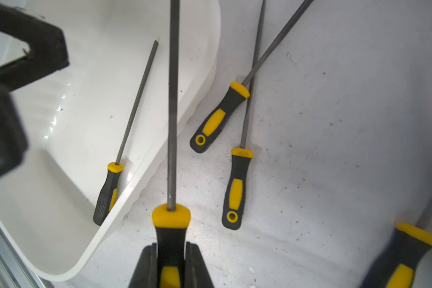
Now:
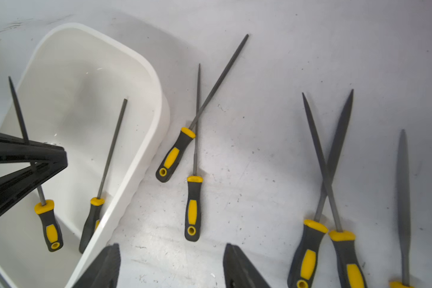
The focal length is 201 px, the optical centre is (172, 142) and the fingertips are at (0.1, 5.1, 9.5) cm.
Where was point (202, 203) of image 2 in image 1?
[248, 184]
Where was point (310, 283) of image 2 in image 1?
out of view
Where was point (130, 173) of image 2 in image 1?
[162, 138]
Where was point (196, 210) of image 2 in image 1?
[240, 193]
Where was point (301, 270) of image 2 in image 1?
out of view
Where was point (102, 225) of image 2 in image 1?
[124, 197]
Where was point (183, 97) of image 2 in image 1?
[235, 41]
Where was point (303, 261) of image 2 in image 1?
[391, 277]
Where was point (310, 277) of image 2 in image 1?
out of view
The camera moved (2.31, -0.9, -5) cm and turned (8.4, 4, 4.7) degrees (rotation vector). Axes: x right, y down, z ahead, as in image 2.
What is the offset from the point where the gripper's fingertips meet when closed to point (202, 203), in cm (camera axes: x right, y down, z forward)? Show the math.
In image 1: (248, 184)
Lens distortion: small
Without the rotation = (248, 184) rotated by (-8.4, -4, -4.7) degrees = (239, 208)
Parallax in x = 239 - 202 = 37 px
Pixels from centre = 239 - 172 = 67 px
Depth = (focal length · move right - pixels from centre · move ahead) / parallax = (201 · 2.31 - 67 · (-5)) / 37 = (464.31 - (-335)) / 37 = 799.31 / 37 = 21.6 cm
Right of the camera ≈ 3.3 cm
Down from the camera ≈ 6.1 cm
From the fingertips = (right, down, depth) - fingertips = (3.3, 6.1, 21.6) - (0.1, 5.1, 9.5) = (3.2, 1.0, 12.1) cm
Between the fingers? no
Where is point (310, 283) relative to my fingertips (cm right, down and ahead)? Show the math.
In image 1: out of view, so can't triangulate
Estimated depth ≈ 17.1 cm
Right of the camera ≈ 11.8 cm
Down from the camera ≈ 11.2 cm
From the fingertips = (right, down, depth) - fingertips = (11.8, 11.2, 17.1) - (0.1, 5.1, 9.5) = (11.7, 6.1, 7.6) cm
Between the fingers? no
